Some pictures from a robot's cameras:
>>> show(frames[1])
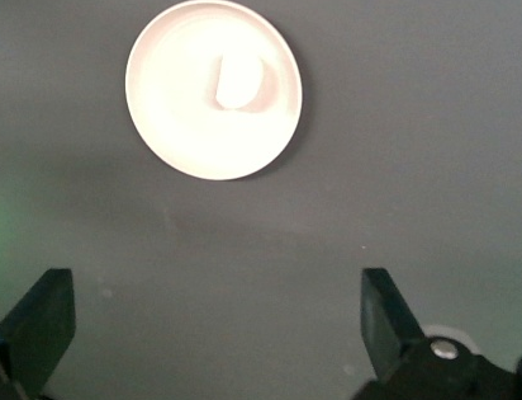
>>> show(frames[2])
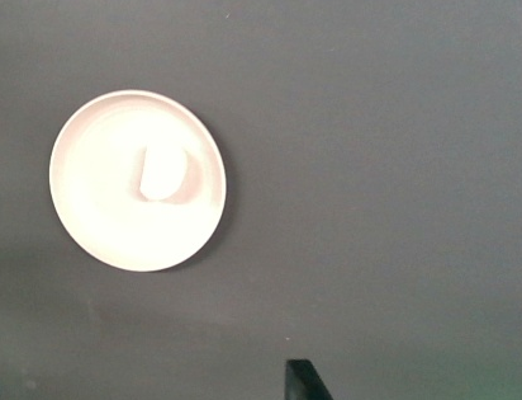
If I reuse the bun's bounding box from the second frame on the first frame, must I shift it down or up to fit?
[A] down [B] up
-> [B] up
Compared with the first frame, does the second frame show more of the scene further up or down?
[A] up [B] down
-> [A] up
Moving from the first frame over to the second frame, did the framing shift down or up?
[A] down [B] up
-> [B] up
